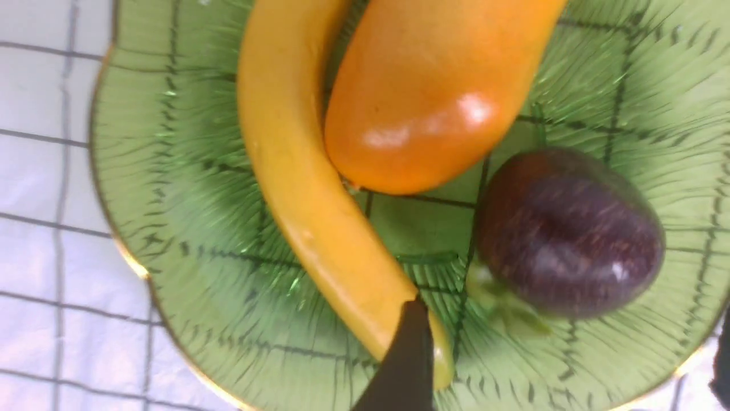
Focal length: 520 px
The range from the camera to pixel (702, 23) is 8 inches.
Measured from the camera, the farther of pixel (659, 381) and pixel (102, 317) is pixel (102, 317).
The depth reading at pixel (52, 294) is 10 inches.
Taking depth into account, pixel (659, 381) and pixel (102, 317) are 10 inches apart.
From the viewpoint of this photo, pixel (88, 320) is 10 inches away.
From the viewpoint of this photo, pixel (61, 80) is 9 inches away.
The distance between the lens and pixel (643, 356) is 8 inches.
